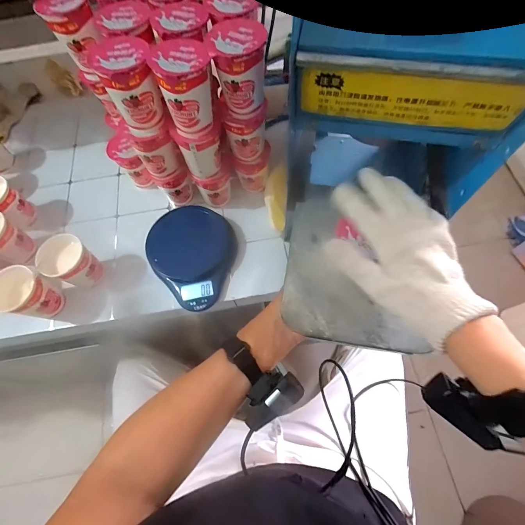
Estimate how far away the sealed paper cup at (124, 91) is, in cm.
38.1
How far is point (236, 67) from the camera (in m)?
0.348
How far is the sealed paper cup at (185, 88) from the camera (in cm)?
37.3
